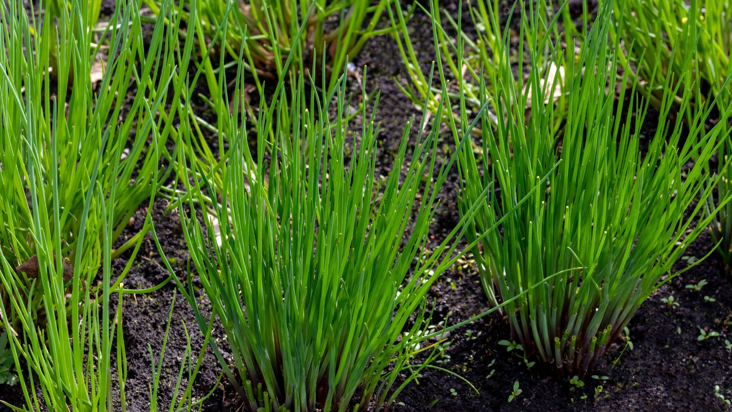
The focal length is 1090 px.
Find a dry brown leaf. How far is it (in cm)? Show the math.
Location: (34, 268)
Edge pixels: (15, 268), (73, 270)
Span in pixels = sqrt((73 - 15)^2 + (270 - 268)^2) = 58 px
Real span: about 4.6 cm
Depth = focal length * real span / span in pixels = 1090 * 4.6 / 58 = 86.4 cm
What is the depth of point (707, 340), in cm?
99.6
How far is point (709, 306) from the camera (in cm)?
102.4
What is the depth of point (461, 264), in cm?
106.6
